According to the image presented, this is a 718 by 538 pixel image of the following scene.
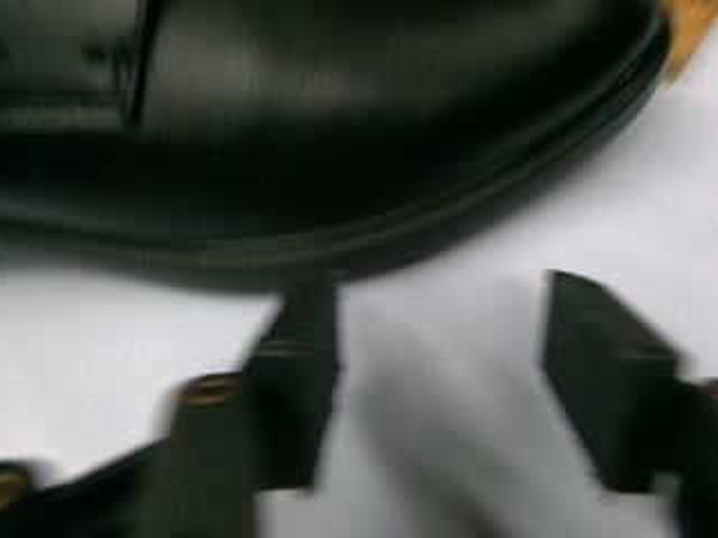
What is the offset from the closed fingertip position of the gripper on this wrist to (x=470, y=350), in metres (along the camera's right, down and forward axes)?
(0.012, 0.013, 0.012)

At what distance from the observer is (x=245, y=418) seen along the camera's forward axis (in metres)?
0.061

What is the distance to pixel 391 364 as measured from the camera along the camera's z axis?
0.124 metres

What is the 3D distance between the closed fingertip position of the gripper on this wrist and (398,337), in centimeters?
2.0

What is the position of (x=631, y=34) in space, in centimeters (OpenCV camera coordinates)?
(7.1, -6.1, 12.1)

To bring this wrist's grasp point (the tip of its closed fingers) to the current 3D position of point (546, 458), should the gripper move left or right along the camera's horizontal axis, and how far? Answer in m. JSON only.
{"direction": "right", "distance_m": 0.026}

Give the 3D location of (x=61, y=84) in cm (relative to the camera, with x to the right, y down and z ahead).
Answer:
(-6.0, -3.8, 10.3)

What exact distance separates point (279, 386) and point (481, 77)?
8.4 centimetres

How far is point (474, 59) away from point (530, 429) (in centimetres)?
8.8

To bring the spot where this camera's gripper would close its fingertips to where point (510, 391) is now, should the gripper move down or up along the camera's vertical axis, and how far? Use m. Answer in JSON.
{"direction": "down", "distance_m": 0.022}

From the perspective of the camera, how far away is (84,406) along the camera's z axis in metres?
0.128

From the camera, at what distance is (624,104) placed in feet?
0.398

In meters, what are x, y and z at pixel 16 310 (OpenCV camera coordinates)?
(-0.098, 0.012, 0.146)

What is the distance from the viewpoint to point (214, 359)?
13.0cm

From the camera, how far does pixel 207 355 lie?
131 millimetres

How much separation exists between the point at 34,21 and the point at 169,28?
2.5 centimetres

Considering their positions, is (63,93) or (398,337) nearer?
(63,93)

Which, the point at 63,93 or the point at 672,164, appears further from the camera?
the point at 672,164

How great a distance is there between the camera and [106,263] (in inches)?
5.03

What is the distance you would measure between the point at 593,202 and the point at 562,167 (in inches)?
0.97

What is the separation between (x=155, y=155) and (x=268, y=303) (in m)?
0.048

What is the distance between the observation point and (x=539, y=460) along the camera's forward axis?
0.109 meters

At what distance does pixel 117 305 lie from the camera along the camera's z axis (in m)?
0.142

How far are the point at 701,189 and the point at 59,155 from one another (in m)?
0.169
